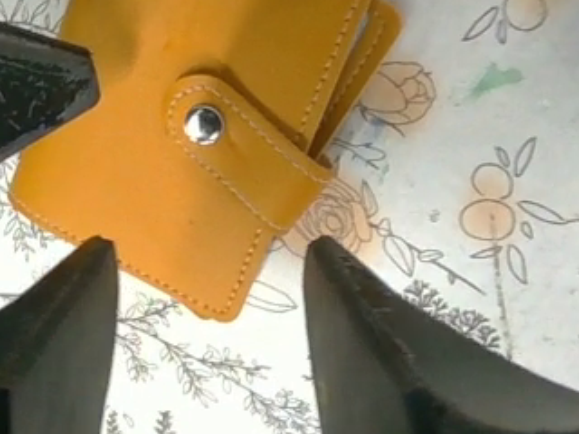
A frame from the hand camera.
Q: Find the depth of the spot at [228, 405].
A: 24 cm
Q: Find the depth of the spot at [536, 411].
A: 7 cm
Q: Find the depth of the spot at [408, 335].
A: 10 cm
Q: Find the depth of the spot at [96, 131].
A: 20 cm
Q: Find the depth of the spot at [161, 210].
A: 20 cm
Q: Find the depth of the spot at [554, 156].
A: 19 cm
